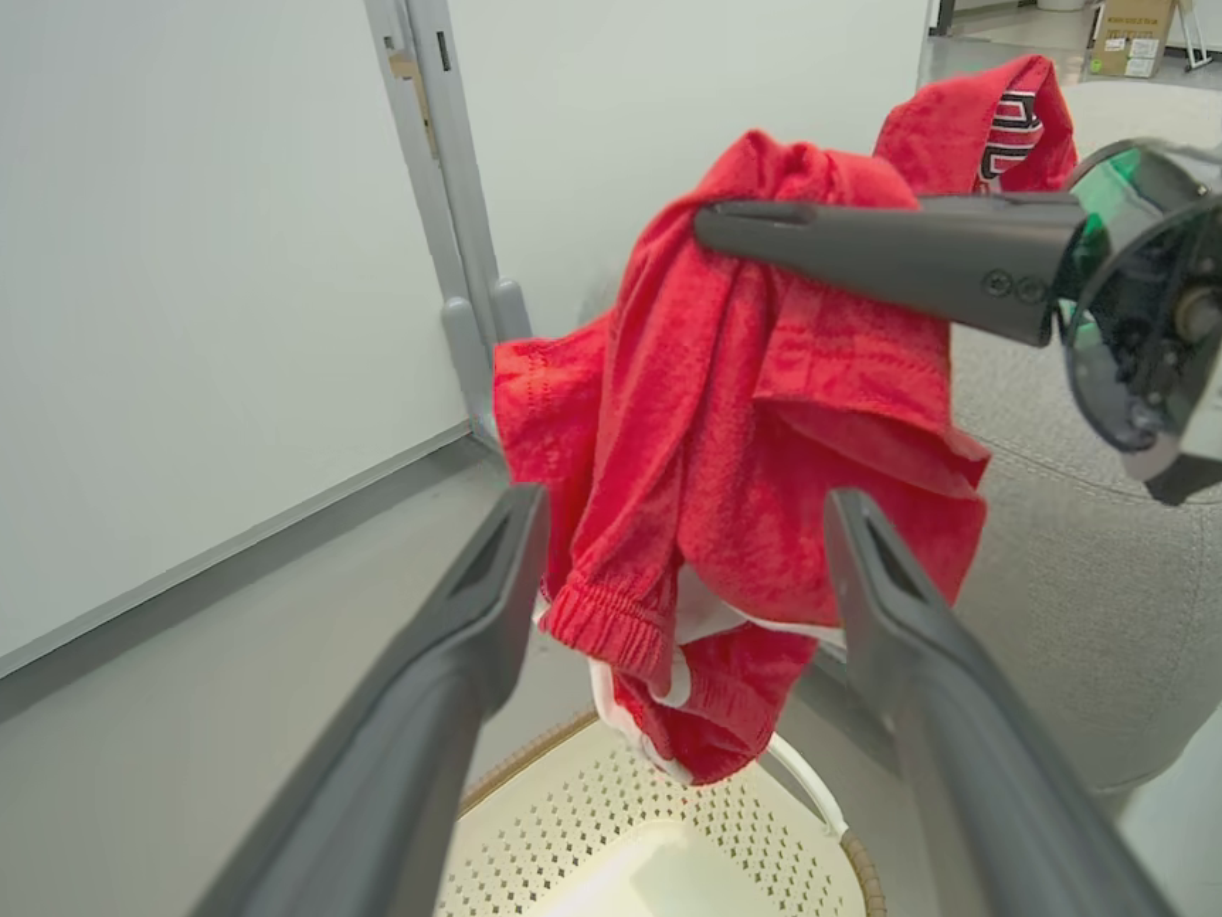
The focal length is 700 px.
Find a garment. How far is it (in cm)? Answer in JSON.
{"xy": [750, 407], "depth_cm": 16.9}
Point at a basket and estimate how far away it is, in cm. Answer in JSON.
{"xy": [638, 861], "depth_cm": 52.5}
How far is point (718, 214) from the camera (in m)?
0.164
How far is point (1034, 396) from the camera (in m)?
0.406
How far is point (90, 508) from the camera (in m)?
0.620
